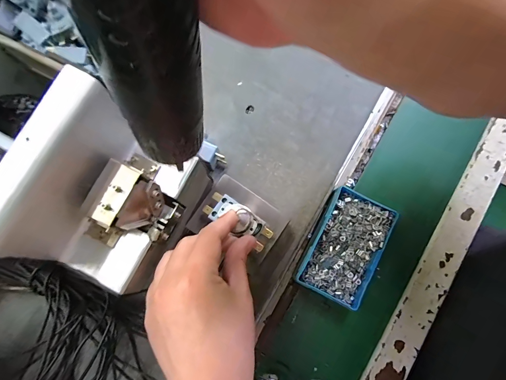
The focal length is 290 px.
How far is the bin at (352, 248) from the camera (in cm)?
31.6
